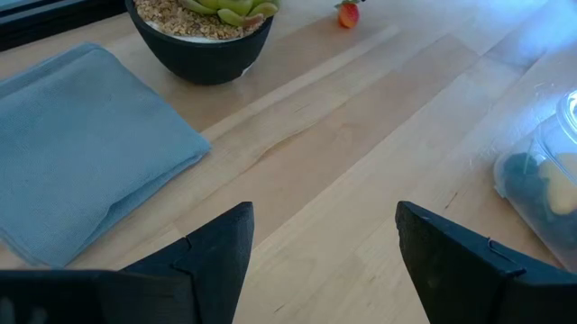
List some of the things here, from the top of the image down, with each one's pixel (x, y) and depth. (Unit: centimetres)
- black plant pot: [223, 62]; 21.5 cm
- blue cloth napkin: [85, 142]; 18.9 cm
- clear plastic container: [538, 175]; 22.3 cm

